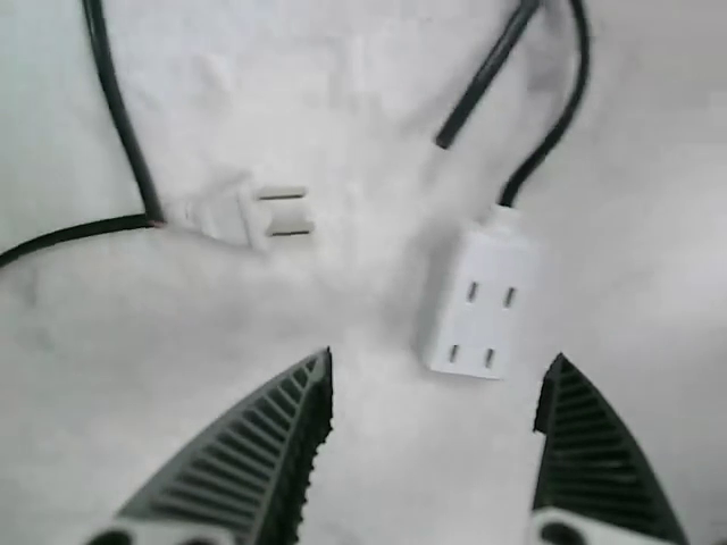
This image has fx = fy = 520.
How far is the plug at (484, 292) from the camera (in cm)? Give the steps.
Real size ≈ 3.4 cm
Edges: (429, 277), (525, 304)
Size in the image = √((525 - 429)² + (304 - 277)²) = 100 px
Depth = focal length · real size / size in the image = 520 · 3.4 / 100 = 17.7 cm
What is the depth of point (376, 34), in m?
0.135
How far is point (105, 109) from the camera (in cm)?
14.4
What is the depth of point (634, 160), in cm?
15.0
